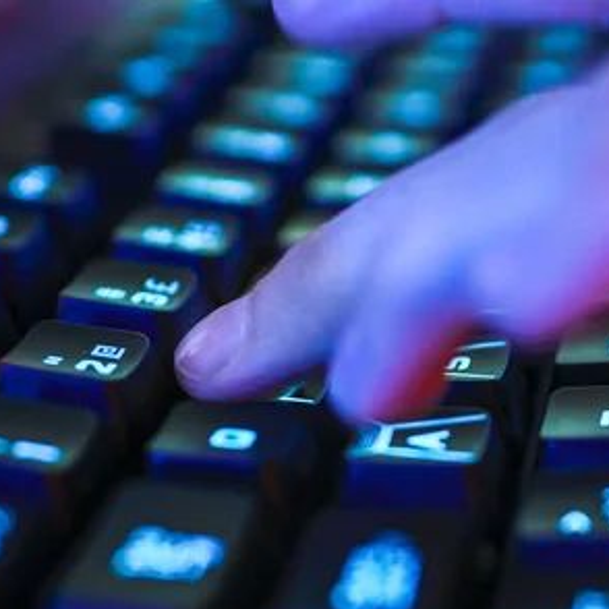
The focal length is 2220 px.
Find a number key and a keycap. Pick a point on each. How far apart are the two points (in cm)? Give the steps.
Number key: pixel (90, 373), depth ≈ 21.7 cm
Keycap: pixel (23, 454), depth ≈ 20.6 cm
Gap across the image ≈ 0.9 cm
Depth gap = 21.7 - 20.6 = 1.1 cm
Straight-line distance = √(gap across the image² + depth gap²) = √(0.9² + 1.1²) = 1.4 cm
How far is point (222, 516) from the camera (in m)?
0.200
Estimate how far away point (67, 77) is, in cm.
29.2
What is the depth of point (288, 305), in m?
0.218
